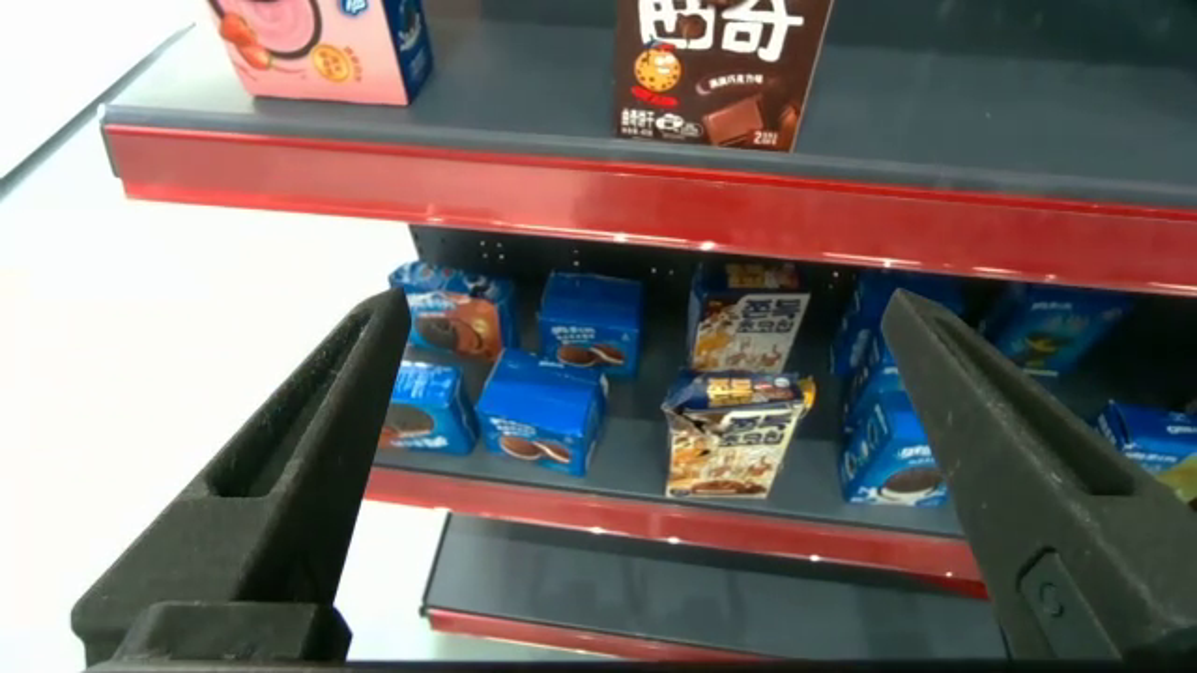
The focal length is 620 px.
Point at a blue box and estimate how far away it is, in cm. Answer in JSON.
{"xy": [591, 305], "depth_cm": 66.8}
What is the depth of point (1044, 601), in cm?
8.1
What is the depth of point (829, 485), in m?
0.632
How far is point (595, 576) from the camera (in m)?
0.981
